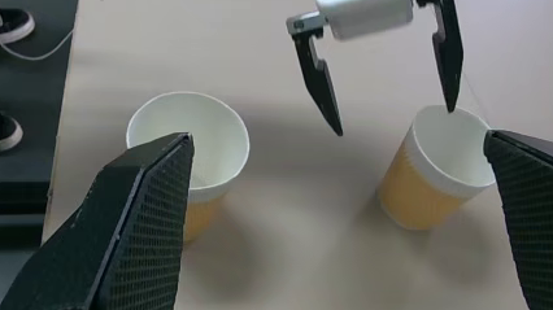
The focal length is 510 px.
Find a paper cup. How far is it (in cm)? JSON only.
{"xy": [452, 153], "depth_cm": 39.3}
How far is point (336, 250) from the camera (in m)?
0.378
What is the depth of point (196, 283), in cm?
33.4
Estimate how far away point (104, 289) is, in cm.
6.0
